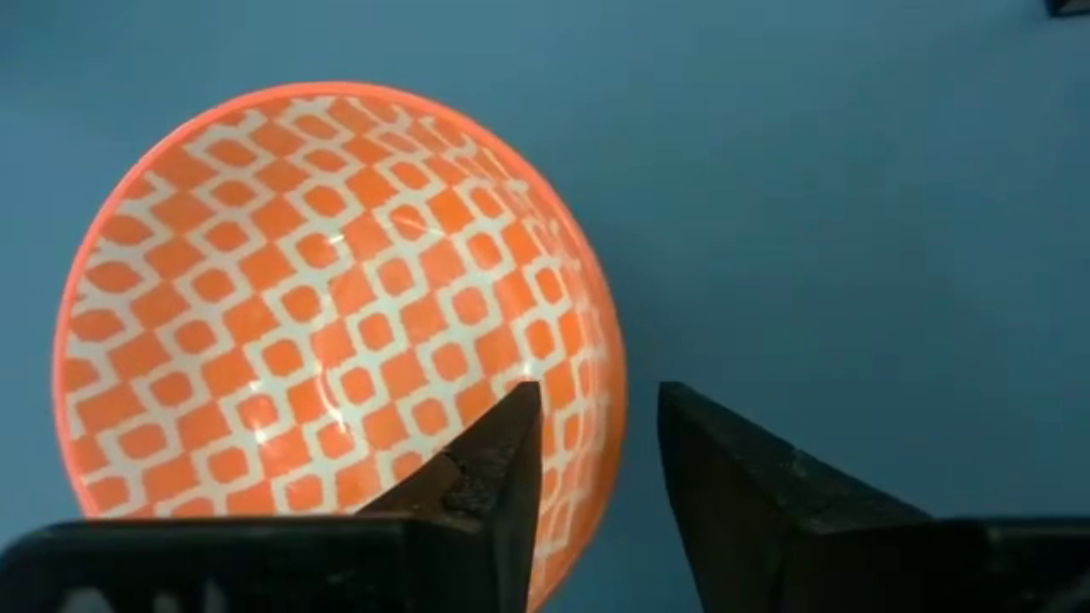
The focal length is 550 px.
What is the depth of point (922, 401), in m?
0.170
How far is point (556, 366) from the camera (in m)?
0.134
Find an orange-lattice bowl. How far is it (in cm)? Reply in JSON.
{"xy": [334, 274], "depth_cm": 14.4}
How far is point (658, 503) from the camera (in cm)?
17.4
